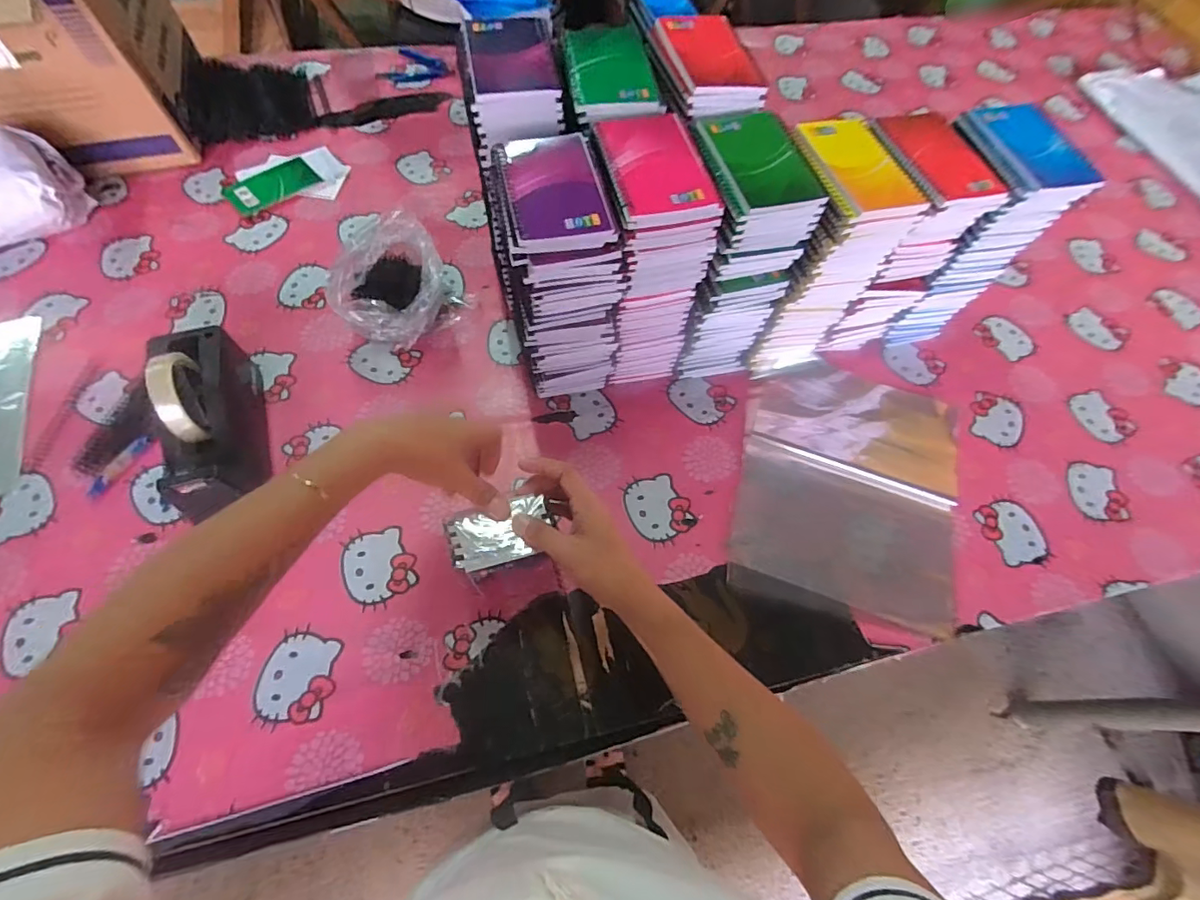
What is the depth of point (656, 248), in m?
0.542
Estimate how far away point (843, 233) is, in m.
0.563
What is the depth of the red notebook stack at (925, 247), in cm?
62.9
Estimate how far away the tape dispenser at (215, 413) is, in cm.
55.8
